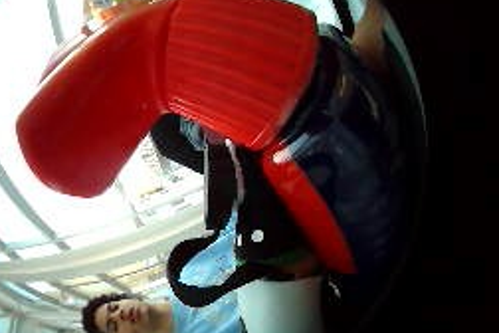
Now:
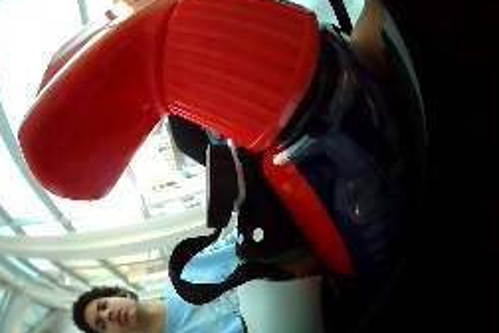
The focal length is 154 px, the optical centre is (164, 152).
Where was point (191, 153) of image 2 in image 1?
[175, 157]
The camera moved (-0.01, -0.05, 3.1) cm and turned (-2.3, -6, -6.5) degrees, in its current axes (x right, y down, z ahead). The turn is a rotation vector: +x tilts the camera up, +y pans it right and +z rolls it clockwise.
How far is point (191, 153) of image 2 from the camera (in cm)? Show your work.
Match in image 1: (175, 157)
Lens distortion: small
Corrected for the turn = (175, 157) rotated by (2.3, 6, 6.5) degrees = (191, 153)
Parallax in x = 191 - 191 = 0 px, too small to triangulate
Depth: about 79.1 cm
